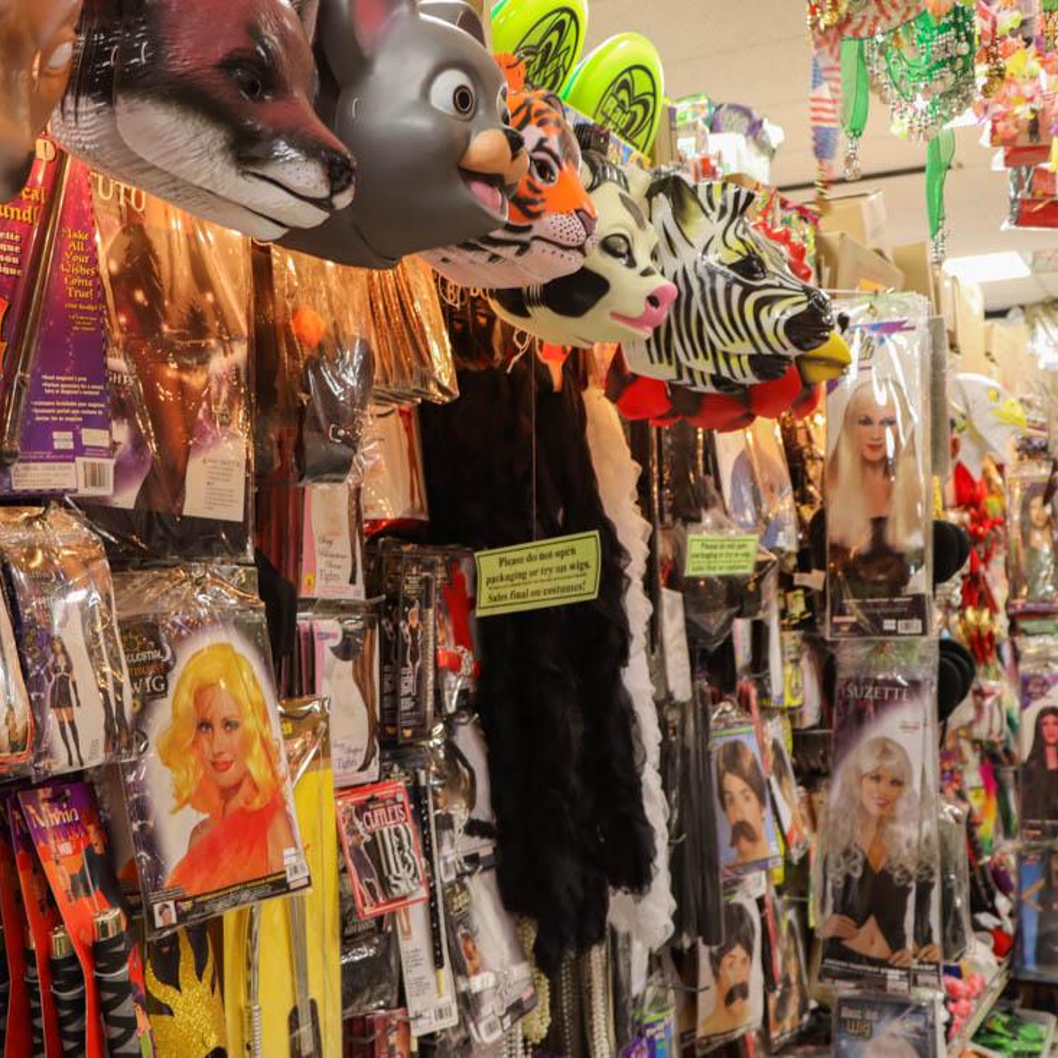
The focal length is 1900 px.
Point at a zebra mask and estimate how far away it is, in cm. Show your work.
Position in the image: (726, 316)
Edges: (703, 186), (742, 425)
Apparent size = sqrt((742 - 703)^2 + (425 - 186)^2) = 242 px
Actual size: about 26.8 cm
Distance = focal length * actual size / apparent size = 1900 * 26.8 / 242 = 210.4 cm
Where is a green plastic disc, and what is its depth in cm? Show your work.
Position in the image: (621, 90)
Edges: (604, 44), (647, 156)
Apparent size = sqrt((647 - 604)^2 + (156 - 44)^2) = 120 px
Actual size: about 13.3 cm
Distance = focal length * actual size / apparent size = 1900 * 13.3 / 120 = 210.6 cm
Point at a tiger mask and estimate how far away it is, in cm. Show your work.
Position in the image: (533, 205)
Edges: (510, 286), (556, 97)
Apparent size = sqrt((556 - 510)^2 + (286 - 97)^2) = 195 px
Actual size: about 17.9 cm
Distance = focal length * actual size / apparent size = 1900 * 17.9 / 195 = 174.4 cm
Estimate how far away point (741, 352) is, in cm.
209.8
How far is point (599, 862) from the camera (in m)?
2.533
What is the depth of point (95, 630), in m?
1.627
